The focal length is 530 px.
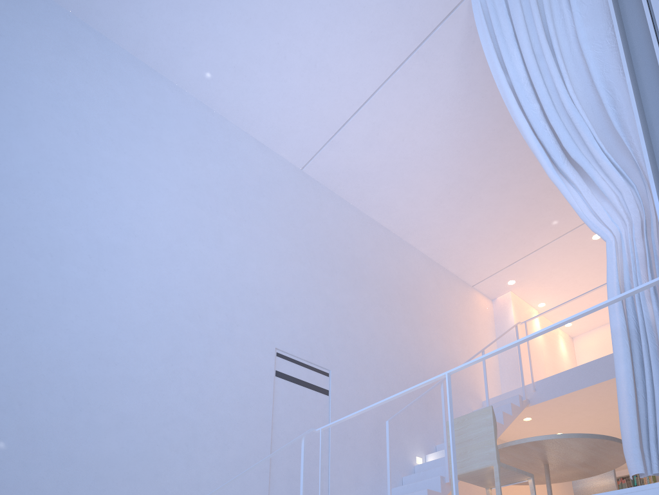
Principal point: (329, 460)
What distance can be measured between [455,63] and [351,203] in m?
1.02

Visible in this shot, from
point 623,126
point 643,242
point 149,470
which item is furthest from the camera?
point 149,470

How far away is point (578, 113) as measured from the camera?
1.72 metres

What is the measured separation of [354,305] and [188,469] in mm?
1584

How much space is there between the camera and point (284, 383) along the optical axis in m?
2.73

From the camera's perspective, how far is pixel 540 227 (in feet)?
12.0

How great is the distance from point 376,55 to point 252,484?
216 cm

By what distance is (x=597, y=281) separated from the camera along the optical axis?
4187mm

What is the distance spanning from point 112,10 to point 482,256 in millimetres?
2670

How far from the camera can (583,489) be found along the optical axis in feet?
8.02

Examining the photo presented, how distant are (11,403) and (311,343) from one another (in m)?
1.53

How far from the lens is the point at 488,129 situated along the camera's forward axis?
2945 millimetres

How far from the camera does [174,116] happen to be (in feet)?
8.74

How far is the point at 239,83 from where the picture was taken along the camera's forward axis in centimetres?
271

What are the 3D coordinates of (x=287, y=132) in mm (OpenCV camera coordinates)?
(-237, -1842, 2976)

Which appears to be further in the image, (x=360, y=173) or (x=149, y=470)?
(x=360, y=173)

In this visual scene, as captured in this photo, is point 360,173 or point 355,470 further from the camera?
point 360,173

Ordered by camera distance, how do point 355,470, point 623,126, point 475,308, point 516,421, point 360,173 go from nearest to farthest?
point 623,126, point 355,470, point 360,173, point 516,421, point 475,308

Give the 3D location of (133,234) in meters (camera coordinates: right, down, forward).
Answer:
(-0.87, -1.00, 2.35)

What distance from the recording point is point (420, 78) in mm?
2683

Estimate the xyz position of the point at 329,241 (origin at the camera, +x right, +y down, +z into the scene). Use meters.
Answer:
(0.00, -1.33, 3.22)

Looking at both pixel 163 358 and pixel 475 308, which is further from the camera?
pixel 475 308

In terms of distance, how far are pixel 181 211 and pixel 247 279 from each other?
43 cm
